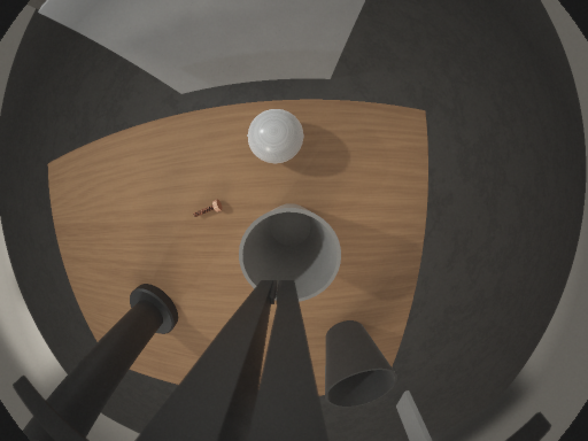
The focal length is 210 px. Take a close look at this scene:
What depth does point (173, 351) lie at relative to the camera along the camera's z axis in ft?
1.008

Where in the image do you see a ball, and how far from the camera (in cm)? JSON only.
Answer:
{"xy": [276, 136], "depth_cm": 17.9}

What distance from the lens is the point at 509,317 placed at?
1220mm

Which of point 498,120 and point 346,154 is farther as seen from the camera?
point 498,120

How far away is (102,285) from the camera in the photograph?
27.7 cm

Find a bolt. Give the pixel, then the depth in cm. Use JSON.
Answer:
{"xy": [207, 209], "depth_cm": 24.0}

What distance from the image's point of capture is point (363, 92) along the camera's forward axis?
0.842 meters

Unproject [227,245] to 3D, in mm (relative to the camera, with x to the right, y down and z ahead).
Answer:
(-83, 31, 260)

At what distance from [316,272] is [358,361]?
0.410 feet

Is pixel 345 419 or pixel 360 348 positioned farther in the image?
pixel 345 419

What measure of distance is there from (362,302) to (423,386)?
7.018 feet

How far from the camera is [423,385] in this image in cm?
133.6

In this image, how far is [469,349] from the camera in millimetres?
1262

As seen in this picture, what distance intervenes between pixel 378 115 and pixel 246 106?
160mm

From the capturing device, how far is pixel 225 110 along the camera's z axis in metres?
0.224

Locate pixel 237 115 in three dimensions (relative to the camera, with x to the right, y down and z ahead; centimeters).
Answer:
(-6.7, -12.4, 22.6)

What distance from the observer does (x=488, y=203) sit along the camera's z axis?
963 mm

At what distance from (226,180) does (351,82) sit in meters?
0.911

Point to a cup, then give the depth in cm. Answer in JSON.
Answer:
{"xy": [291, 250], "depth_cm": 24.4}
